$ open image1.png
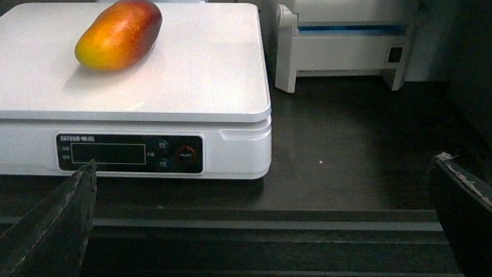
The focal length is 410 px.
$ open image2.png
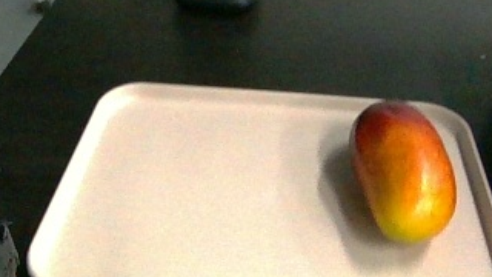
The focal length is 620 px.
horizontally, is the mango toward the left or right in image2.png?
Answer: right
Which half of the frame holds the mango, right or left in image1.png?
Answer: left
